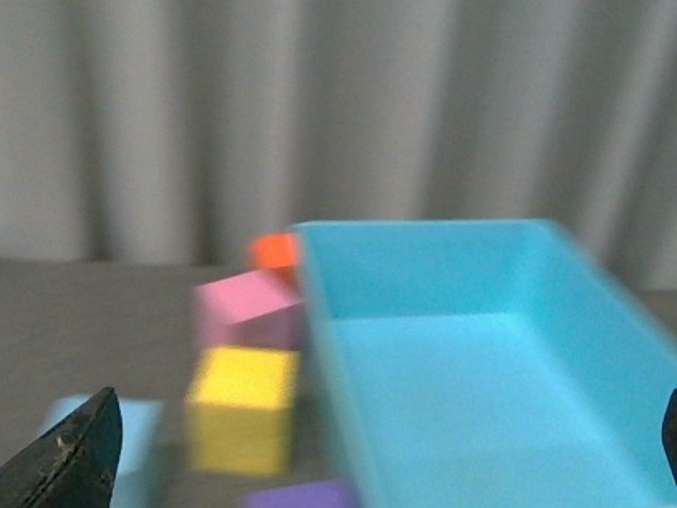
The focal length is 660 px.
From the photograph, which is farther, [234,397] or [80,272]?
[80,272]

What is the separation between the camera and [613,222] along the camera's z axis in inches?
29.44

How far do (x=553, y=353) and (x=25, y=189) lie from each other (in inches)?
20.82

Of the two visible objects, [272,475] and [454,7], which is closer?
[272,475]

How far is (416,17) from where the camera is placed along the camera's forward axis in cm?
62.7

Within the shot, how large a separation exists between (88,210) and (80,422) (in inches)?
24.91

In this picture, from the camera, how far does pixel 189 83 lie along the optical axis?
0.63 metres

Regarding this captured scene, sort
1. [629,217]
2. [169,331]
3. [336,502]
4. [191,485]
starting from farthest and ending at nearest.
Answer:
[629,217], [169,331], [191,485], [336,502]

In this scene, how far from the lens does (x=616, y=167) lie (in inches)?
28.39

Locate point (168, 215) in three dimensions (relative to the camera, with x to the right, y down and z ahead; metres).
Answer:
(-0.177, -0.040, 0.681)

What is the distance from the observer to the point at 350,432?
0.37 m

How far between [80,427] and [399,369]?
0.49m

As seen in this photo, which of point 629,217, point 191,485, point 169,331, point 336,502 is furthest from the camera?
point 629,217

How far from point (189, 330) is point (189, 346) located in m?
0.03

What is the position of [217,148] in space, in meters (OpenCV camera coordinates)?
(-0.127, -0.111, 0.690)

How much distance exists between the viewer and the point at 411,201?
697mm

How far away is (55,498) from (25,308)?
569 millimetres

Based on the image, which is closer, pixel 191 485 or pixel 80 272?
pixel 191 485

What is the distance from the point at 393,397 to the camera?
52.8 cm

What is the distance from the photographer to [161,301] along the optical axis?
2.035 ft

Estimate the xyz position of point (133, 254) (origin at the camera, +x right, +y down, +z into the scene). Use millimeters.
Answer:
(-223, 0, 710)

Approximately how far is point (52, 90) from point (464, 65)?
1.298 ft

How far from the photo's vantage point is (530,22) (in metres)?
0.66
